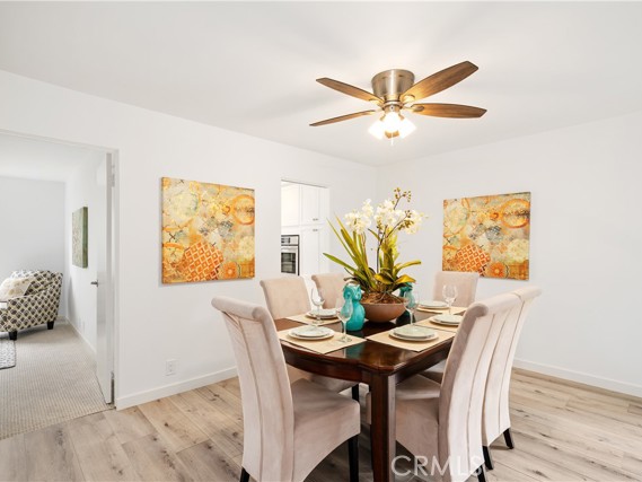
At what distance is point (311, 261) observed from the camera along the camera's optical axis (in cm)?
455

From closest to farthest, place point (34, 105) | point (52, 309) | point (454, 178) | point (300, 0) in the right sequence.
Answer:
point (300, 0) → point (34, 105) → point (454, 178) → point (52, 309)

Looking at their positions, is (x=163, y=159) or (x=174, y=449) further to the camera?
(x=163, y=159)

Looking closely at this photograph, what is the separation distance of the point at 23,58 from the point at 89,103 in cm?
49

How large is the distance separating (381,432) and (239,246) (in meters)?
2.20

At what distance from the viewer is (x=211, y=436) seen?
223 centimetres

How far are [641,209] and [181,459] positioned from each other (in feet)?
12.6

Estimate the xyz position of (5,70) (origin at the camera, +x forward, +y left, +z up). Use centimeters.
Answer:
(211, 196, 106)

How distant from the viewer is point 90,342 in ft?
13.6

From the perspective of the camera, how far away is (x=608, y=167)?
3004 mm

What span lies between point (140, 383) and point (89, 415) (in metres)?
0.37

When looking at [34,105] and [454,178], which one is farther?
[454,178]

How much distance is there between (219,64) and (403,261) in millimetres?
3281

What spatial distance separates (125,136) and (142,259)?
0.95 meters

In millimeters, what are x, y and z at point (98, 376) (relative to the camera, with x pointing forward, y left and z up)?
(3008, 1960, -1192)

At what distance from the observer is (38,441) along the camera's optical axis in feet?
7.03

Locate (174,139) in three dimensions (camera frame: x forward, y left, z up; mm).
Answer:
(2862, 1227, 850)

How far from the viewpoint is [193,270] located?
9.66ft

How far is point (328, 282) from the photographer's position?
294 centimetres

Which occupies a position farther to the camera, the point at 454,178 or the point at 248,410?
the point at 454,178

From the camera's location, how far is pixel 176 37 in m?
1.79

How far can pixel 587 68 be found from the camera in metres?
2.11

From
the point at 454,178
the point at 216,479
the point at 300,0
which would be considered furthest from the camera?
the point at 454,178
